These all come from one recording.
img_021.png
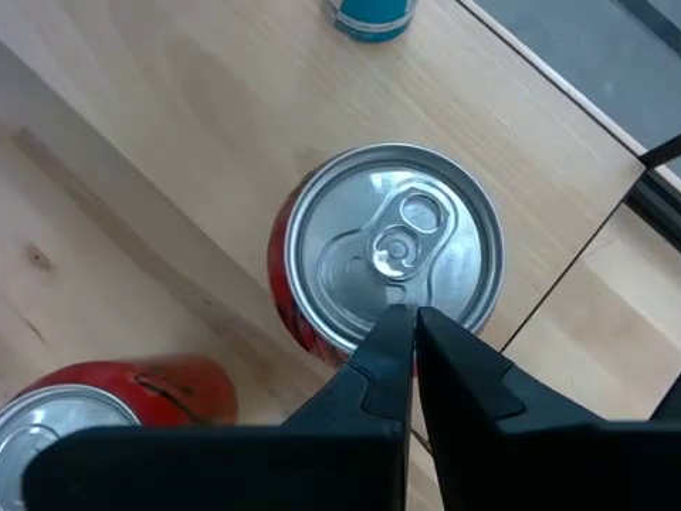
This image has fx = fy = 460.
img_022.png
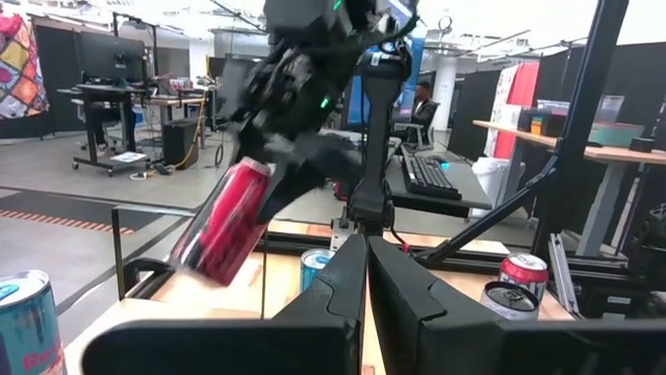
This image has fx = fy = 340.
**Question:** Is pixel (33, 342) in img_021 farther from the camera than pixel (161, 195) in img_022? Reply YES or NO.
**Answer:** NO

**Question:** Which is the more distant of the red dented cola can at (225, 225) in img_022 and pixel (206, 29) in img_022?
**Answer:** Pixel (206, 29) in img_022

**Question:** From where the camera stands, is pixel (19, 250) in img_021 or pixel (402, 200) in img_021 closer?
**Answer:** Pixel (402, 200) in img_021

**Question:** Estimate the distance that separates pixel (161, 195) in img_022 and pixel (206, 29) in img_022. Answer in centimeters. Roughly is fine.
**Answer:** Approximately 286 cm

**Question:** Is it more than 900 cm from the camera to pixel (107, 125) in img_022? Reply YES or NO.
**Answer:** NO

